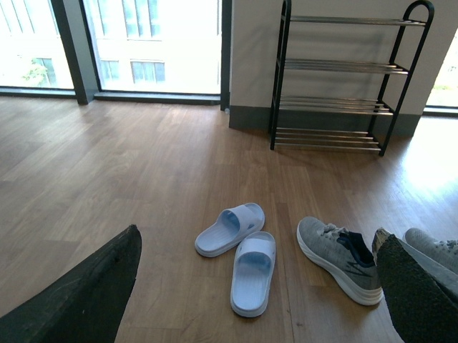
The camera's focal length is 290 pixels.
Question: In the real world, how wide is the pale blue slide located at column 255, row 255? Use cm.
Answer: The pale blue slide located at column 255, row 255: about 8.6 cm.

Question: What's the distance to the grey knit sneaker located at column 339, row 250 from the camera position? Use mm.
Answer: Maybe 660 mm.

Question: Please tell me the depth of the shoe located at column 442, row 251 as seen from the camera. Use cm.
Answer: 67.6 cm, roughly.

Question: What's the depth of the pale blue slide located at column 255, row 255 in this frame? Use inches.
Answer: Depth: 27.0 in.

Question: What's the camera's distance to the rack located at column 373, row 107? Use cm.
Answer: Approximately 131.0 cm.

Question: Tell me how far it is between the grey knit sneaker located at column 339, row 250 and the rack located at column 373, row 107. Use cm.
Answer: Best guess: 91.0 cm.

